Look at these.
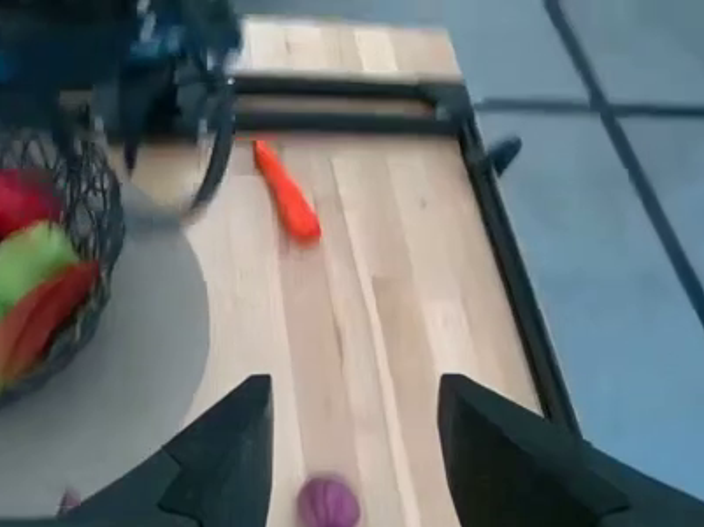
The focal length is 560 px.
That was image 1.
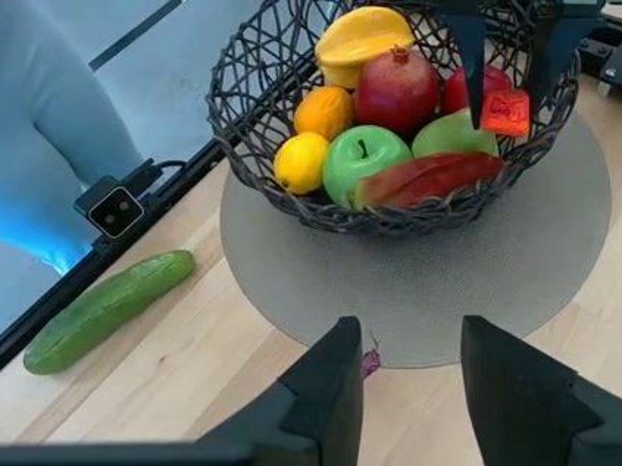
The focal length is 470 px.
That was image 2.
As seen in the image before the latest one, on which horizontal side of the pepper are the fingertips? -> Right
